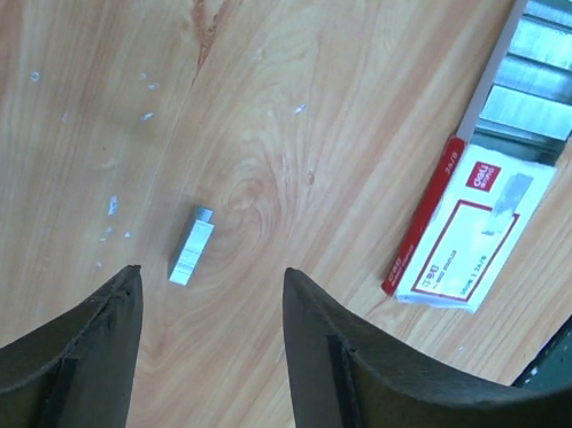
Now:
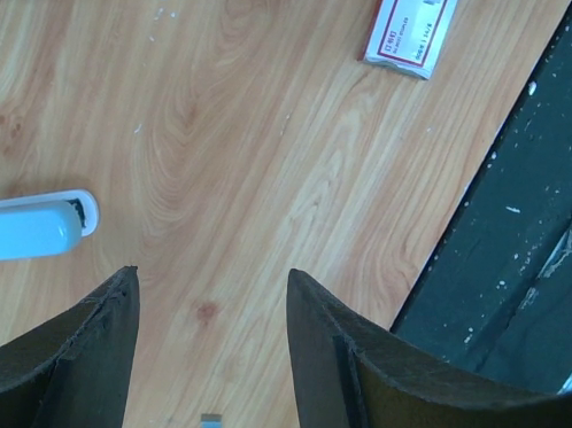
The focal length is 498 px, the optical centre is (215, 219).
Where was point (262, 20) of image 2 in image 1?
[255, 238]
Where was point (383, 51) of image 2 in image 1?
[419, 286]
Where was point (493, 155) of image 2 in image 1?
[533, 370]
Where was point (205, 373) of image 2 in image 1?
out of view
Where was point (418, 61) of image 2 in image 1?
[463, 296]
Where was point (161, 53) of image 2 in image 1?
hidden
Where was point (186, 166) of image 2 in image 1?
[156, 397]
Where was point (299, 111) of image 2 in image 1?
hidden
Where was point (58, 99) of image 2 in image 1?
out of view
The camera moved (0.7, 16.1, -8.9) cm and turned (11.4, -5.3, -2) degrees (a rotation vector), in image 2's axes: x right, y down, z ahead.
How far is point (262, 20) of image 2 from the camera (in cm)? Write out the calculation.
In image 1: (255, 238)
Lens distortion: small
Without the rotation = (255, 238) rotated by (-11.4, 5.3, 2) degrees = (301, 343)
Parallax in y = 343 - 20 = 323 px
Pixels from centre = 343 - 219 = 124 px
Depth = (focal length * move down - pixels from centre * move ahead) / parallax = (498 * 16.1 - 124 * (-8.9)) / 323 = (8017.8 - (-1103.6)) / 323 = 9121.4 / 323 = 28.2 cm
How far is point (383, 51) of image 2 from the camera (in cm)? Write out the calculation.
In image 1: (419, 286)
Lens distortion: small
Without the rotation = (419, 286) rotated by (-11.4, 5.3, 2) degrees = (483, 406)
Parallax in y = 406 - 51 = 355 px
Pixels from centre = 406 - 219 = 187 px
Depth = (focal length * move down - pixels from centre * move ahead) / parallax = (498 * 16.1 - 187 * (-8.9)) / 355 = (8017.8 - (-1664.3)) / 355 = 9682.1 / 355 = 27.3 cm
